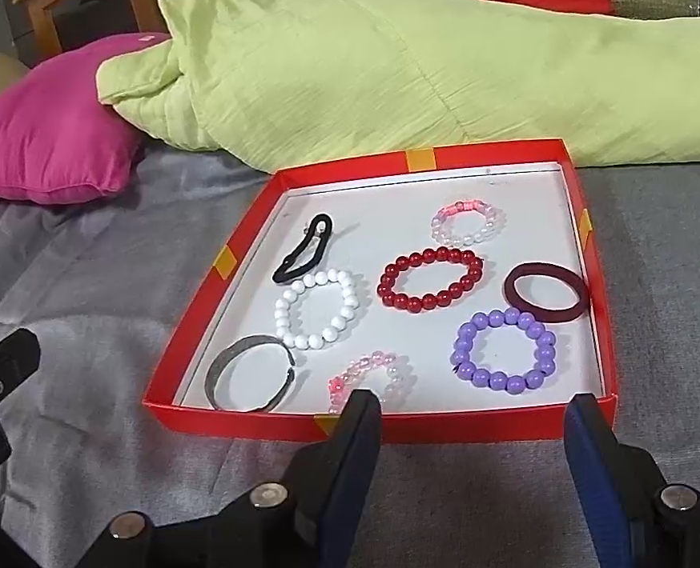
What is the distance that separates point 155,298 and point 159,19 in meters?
0.72

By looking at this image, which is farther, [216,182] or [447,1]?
[216,182]

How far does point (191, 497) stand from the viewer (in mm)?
249

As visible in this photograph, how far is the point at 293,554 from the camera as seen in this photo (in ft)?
0.23

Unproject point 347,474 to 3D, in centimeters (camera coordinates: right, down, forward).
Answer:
(-0.2, 3.5, 8.7)

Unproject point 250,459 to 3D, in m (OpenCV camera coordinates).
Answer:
(-0.058, 0.095, 0.257)

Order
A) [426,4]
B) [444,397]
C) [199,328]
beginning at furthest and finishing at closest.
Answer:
[426,4], [199,328], [444,397]

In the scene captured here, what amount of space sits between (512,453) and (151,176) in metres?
0.58

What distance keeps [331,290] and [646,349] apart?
8.13 inches

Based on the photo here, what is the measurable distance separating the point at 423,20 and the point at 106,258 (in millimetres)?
421

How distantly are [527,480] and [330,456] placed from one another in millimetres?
149

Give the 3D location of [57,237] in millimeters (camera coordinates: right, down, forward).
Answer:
(-437, -63, 629)

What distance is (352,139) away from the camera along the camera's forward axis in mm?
464

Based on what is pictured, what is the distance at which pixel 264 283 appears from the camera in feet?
1.23

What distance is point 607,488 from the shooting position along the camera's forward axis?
0.07 m

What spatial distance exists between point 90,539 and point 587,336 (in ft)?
1.05

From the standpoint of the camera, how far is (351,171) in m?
0.44

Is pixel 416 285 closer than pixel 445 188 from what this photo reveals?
Yes

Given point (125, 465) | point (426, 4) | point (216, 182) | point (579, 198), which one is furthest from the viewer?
point (216, 182)

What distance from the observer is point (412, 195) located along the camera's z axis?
1.338ft

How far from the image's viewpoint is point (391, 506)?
21.2cm

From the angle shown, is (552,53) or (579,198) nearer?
(579,198)

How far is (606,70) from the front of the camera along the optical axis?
353mm
